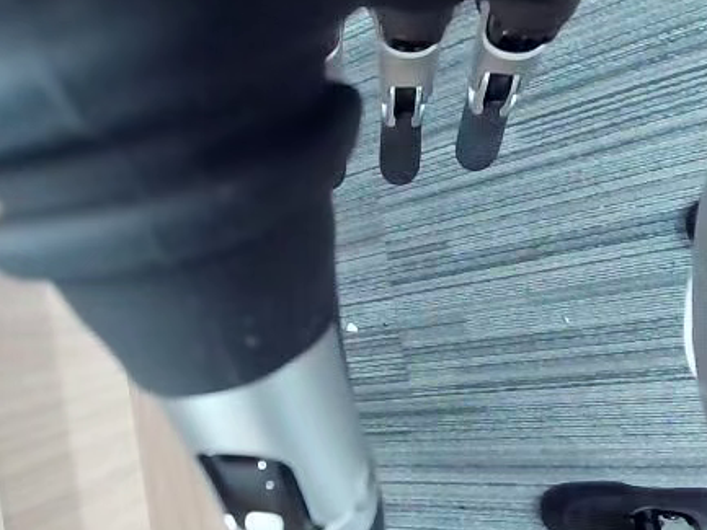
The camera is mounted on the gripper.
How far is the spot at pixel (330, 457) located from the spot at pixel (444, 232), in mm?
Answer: 567 mm.
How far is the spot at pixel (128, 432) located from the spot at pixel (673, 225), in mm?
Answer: 784 mm.
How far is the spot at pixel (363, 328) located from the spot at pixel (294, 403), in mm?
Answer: 612 mm.
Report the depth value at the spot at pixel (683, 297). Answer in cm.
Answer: 50.8 cm.
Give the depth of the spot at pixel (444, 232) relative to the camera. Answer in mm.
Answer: 617 mm.
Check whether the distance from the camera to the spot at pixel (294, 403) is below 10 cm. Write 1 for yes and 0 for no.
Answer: 1
